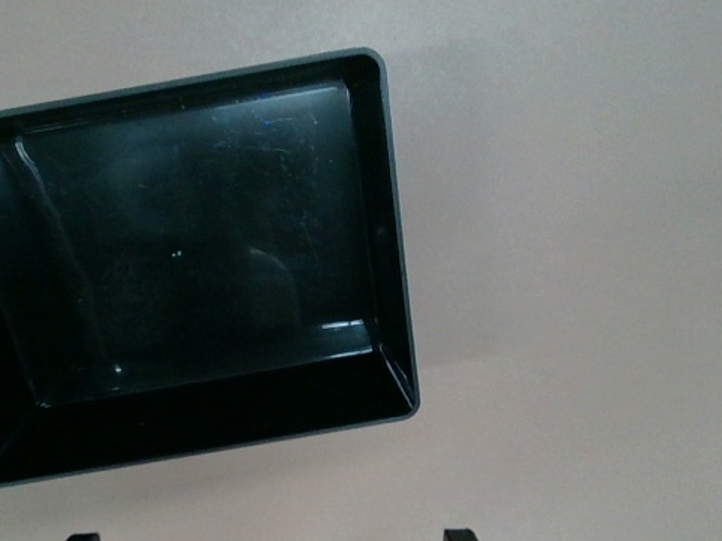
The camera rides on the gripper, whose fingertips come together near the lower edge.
<question>How far in front of the end effector tip, along its axis, is the glossy black box at pixel (174, 253)? Answer in mm. Tell me briefly.</question>
<answer>Still 309 mm.</answer>
<question>Lateral offset, tool tip to the glossy black box at pixel (174, 253)? Answer in mm. Tell me briefly.</question>
<answer>Just about 96 mm left.</answer>
<question>In image space from the wrist cam, does the gripper go up or down toward the glossy black box at pixel (174, 253)? Tell me briefly.</question>
<answer>Needs to go up.</answer>
